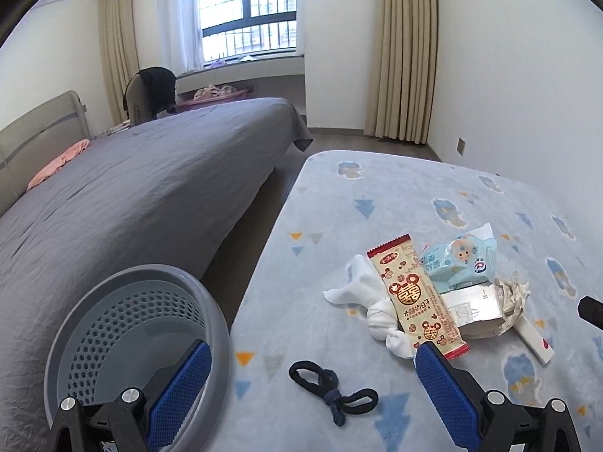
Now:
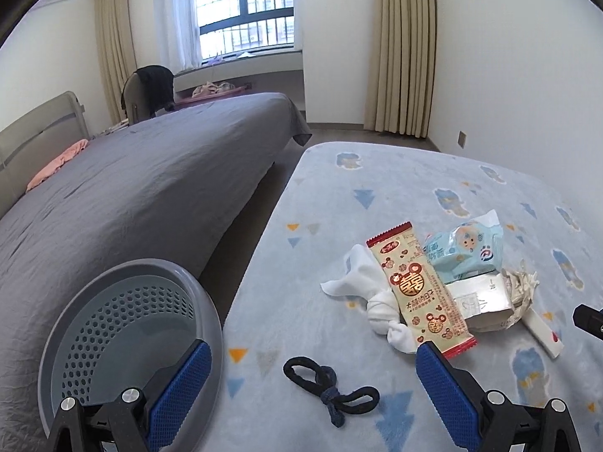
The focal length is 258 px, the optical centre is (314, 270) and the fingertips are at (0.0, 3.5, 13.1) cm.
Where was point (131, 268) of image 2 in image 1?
[138, 272]
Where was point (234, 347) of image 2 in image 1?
[241, 351]
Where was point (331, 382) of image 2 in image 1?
[333, 384]
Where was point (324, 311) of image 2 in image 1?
[327, 317]
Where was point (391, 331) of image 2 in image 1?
[390, 337]
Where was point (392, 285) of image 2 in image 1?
[390, 294]
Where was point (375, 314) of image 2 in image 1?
[374, 322]
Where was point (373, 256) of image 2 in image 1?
[373, 267]
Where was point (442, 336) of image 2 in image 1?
[437, 342]
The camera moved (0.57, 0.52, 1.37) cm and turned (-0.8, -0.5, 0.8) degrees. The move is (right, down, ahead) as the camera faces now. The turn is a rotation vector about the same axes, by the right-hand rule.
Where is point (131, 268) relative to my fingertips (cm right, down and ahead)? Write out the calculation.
In image 1: (138, 272)
Lens distortion: too large to triangulate
Depth ≈ 26.4 cm
Right of the camera ≈ -23.0 cm
Down from the camera ≈ -0.3 cm
From the fingertips = (right, down, depth) − fingertips = (-23.0, -0.3, 26.4) − (0.0, 3.5, 13.1) = (-23.0, -3.8, 13.3) cm
Is that point where the fingertips would close? no
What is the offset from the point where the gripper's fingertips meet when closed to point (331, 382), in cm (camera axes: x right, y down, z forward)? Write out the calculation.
In image 1: (333, 384)
Lens distortion: small
With the camera's turn undone = (333, 384) rotated by (0.8, 0.5, -0.8) degrees = (337, 380)
Parallax in x = 337 − 331 = 6 px, too small to triangulate
Depth ≈ 18.0 cm
Right of the camera ≈ 1.2 cm
Down from the camera ≈ 8.4 cm
From the fingertips = (right, down, depth) − fingertips = (1.2, 8.4, 18.0) − (0.0, 3.5, 13.1) = (1.2, 4.9, 4.9) cm
Is that point where the fingertips would close? no
